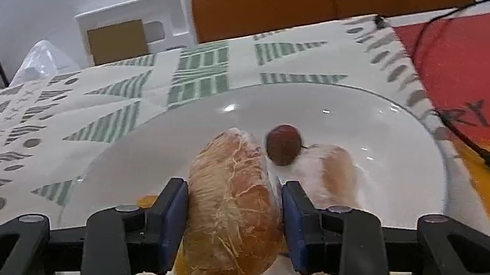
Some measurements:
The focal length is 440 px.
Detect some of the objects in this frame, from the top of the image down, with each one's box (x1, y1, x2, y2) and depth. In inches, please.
1. clear plastic bag: [11, 40, 80, 87], 64.5 in
2. brown round fruit: [265, 124, 303, 167], 10.7 in

